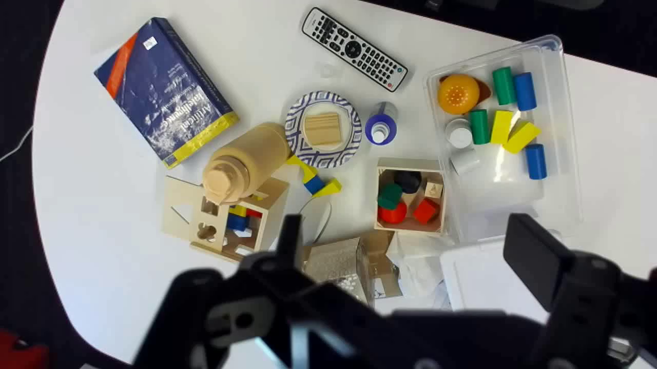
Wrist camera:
To widen the gap between the yellow wooden wedge block at pixel x=527, y=131 and the remote, which way in the picture should the yellow wooden wedge block at pixel x=527, y=131 be slid, right or left?
A) left B) right
B) right
If someone at the camera is told to take the leftmost of the two, which do they pick, the remote or the yellow wooden wedge block at pixel x=527, y=131?
A) the remote B) the yellow wooden wedge block
A) the remote
In pixel coordinates with the origin at the top-left and y increasing downward, which has the smaller y value: the orange dotted toy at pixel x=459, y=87 or the remote?
A) the orange dotted toy B) the remote
B) the remote
